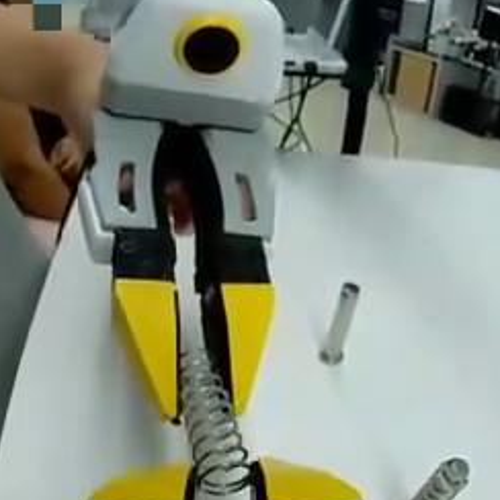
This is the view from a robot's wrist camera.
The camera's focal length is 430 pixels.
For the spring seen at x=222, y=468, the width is sixteen millimetres.
